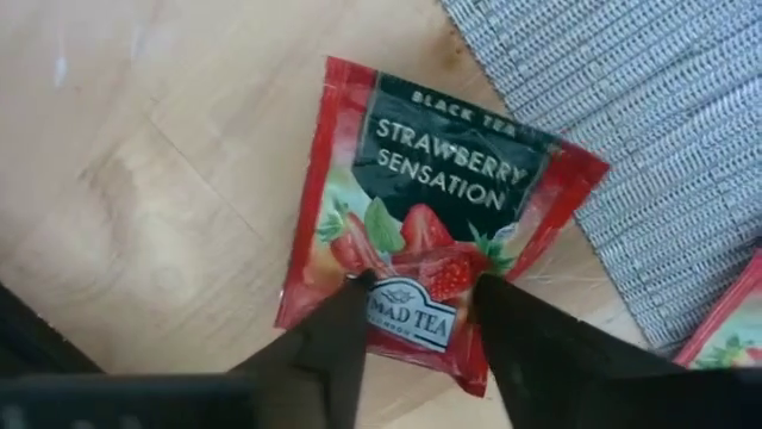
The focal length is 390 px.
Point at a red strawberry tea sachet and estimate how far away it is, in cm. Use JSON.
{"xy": [445, 191], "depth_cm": 8.5}
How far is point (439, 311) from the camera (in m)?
0.095
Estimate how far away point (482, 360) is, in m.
0.099
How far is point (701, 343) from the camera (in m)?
0.096
